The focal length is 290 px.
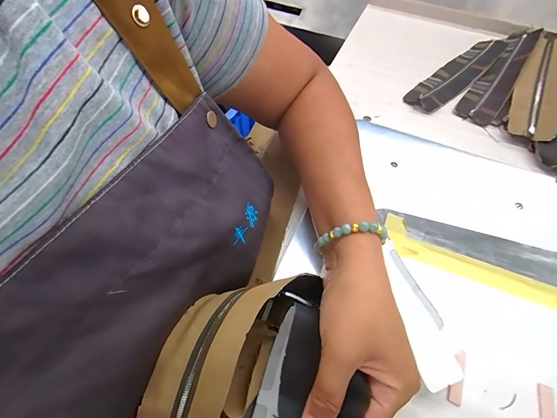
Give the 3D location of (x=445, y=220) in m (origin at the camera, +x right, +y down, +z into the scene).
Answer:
(0.230, 0.016, 0.392)

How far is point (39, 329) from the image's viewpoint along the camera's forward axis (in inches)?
5.36

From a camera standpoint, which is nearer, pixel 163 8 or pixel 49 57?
pixel 49 57

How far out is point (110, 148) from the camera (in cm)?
16.0

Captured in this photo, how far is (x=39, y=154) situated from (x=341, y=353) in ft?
0.617

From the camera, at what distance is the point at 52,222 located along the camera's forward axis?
0.140 m

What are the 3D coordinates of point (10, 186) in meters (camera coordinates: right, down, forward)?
(-0.116, -0.010, 0.126)

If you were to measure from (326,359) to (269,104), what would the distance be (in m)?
0.238

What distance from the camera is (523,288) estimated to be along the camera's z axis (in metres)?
0.280

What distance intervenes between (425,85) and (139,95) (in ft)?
1.471

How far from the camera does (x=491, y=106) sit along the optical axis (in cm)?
43.0

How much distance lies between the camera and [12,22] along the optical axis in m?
0.118

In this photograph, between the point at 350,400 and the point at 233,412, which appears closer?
the point at 350,400

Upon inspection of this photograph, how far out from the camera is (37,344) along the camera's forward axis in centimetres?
13.6

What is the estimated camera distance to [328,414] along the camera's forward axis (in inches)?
6.81

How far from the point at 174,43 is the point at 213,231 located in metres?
0.128

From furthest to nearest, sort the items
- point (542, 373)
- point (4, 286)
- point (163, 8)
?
point (542, 373) → point (163, 8) → point (4, 286)

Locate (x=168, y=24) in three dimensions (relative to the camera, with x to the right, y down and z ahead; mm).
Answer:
(-70, -118, 187)

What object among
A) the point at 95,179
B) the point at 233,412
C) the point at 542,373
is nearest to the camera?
the point at 95,179

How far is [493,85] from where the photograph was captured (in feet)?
1.510

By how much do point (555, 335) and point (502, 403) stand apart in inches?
3.36

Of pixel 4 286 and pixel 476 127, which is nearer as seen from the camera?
pixel 4 286

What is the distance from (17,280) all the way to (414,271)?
295mm
